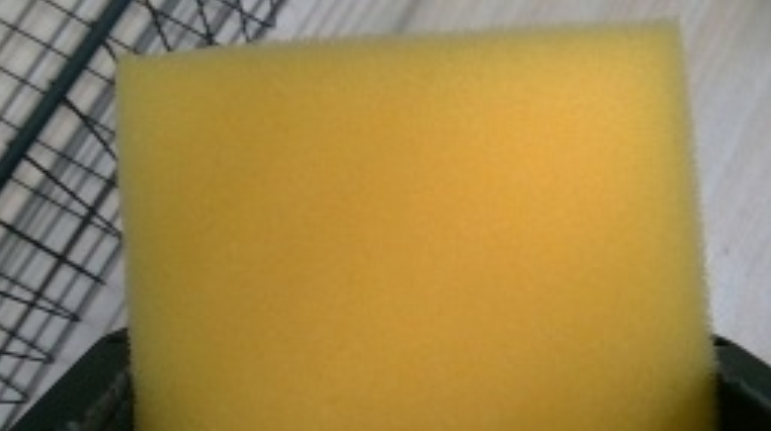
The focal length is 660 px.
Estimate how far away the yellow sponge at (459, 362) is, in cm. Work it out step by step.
Actual span ≈ 6.9 cm
Endpoints: (136, 381), (708, 349)
Span in pixels = √((708 − 136)² + (381 − 349)²) = 573 px
Distance from the camera = focal length × actual span ÷ span in pixels = 660 × 6.9 ÷ 573 = 7.9 cm
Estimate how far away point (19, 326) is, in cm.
18.8
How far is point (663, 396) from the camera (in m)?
0.08
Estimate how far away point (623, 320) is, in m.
0.08
